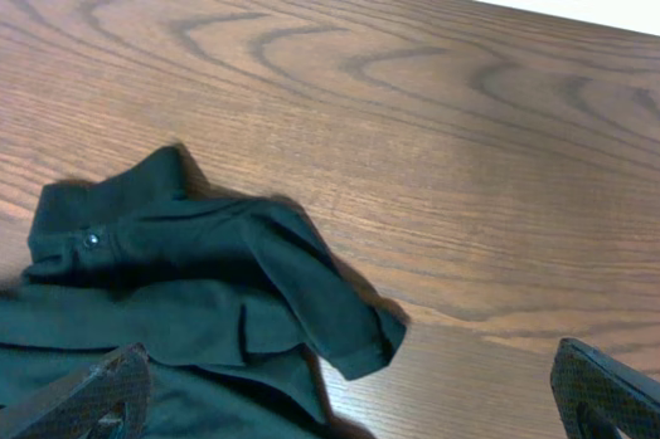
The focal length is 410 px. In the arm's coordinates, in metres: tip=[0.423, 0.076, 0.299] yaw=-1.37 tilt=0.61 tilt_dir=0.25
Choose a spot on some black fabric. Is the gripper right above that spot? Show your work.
Black fabric: at (198, 278)
Going straight down, the gripper lands at: (359, 319)
Gap right in the image ≈ -0.154 m
Gap up in the image ≈ 0.036 m
Image right, in the arm's axes = (cos(yaw), sin(yaw)) = (cos(-1.37), sin(-1.37)) = (0.199, -0.980)
Image up, in the arm's axes = (-sin(yaw), cos(yaw)) = (0.980, 0.199)
Move = gap right * image right + gap up * image up = -0.154 * (0.199, -0.980) + 0.036 * (0.980, 0.199) = (0.005, 0.158) m
Target = tip + move = (0.423, 0.076) + (0.005, 0.158) = (0.428, 0.234) m
Length of the move = sqrt(0.005^2 + 0.158^2) = 0.158 m
Lined up (within 0.02 m)? 0.158 >= 0.02, so no
